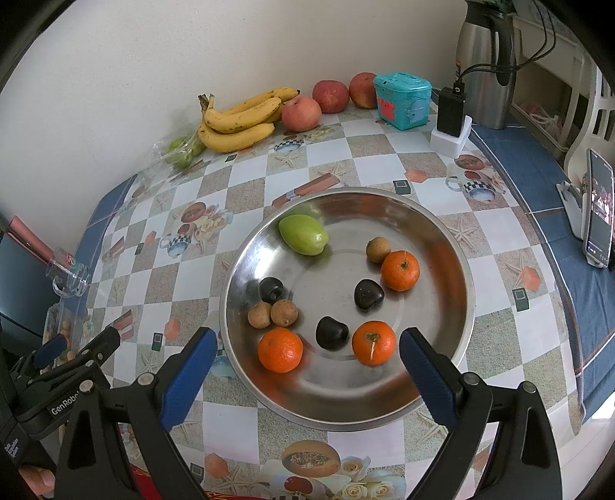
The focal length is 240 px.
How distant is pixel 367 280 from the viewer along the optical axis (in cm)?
20.9

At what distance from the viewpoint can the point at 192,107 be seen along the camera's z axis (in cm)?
43.3

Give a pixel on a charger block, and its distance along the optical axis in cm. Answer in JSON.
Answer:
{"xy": [452, 123], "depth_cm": 24.3}

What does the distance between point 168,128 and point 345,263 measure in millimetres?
586

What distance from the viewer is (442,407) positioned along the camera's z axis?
6.2cm

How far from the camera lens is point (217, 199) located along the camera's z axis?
1.154ft

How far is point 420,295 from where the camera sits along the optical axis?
20.6 centimetres

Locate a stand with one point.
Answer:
(571, 204)

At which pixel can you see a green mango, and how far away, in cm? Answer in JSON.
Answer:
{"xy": [304, 235], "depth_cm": 23.5}

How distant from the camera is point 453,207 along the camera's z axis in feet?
0.790

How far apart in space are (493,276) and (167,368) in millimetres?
279

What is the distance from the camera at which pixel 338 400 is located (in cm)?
17.8

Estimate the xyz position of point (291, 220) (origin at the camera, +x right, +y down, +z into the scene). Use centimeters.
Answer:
(-1.5, -4.5, 24.3)

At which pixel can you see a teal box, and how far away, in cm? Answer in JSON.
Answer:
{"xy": [402, 100], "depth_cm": 27.8}

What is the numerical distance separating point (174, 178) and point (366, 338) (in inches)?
19.56

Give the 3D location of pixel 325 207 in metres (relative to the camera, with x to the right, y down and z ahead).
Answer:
(0.021, -0.064, 0.259)

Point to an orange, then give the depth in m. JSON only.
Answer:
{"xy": [374, 343], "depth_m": 0.169}

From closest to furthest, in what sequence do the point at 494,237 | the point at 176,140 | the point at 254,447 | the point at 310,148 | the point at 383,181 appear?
the point at 254,447 → the point at 494,237 → the point at 383,181 → the point at 310,148 → the point at 176,140

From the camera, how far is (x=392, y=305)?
0.211m

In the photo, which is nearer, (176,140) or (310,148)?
(310,148)

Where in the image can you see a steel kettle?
(486, 58)

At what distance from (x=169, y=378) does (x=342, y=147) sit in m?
0.366

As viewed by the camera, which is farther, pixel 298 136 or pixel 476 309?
pixel 298 136
